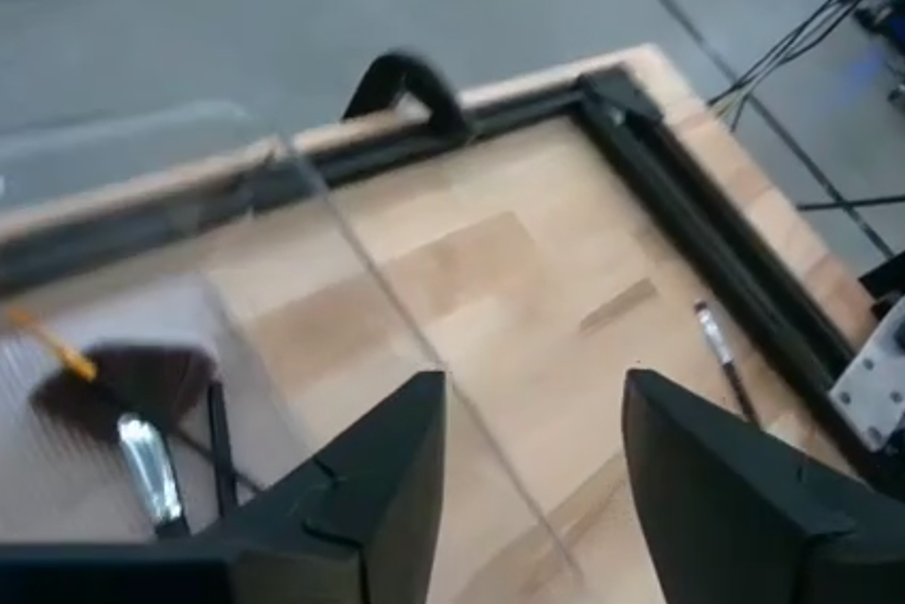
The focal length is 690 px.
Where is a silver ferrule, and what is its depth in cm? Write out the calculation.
Position in the image: (139, 438)
Edge pixels: (132, 415), (170, 519)
Apparent size = sqrt((170 - 132)^2 + (519 - 415)^2) = 111 px
Actual size: about 4.5 cm
Distance = focal length * actual size / apparent size = 690 * 4.5 / 111 = 28.0 cm
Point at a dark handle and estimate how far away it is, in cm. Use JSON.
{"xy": [400, 75], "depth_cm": 44.4}
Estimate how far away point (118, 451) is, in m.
0.276
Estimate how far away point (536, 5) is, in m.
2.324
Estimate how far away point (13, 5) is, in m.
1.400
